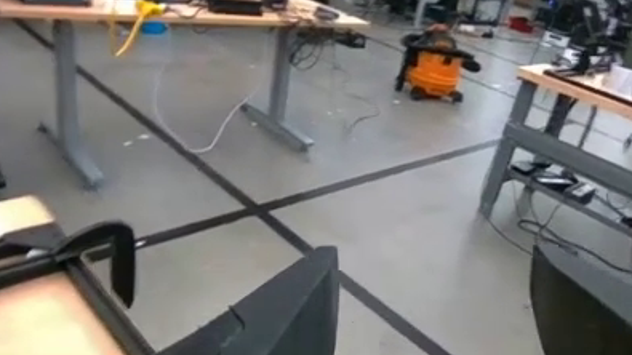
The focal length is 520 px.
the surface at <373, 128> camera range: 3608 millimetres.
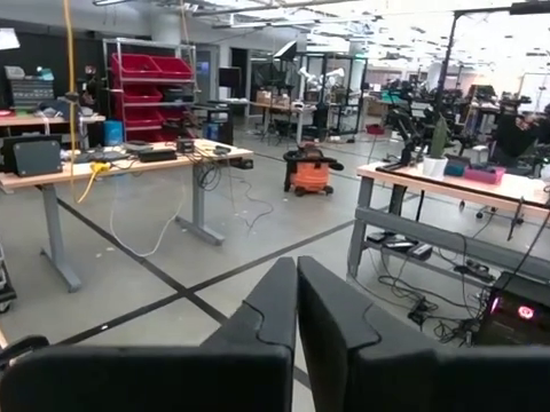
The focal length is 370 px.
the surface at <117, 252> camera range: 2861 millimetres.
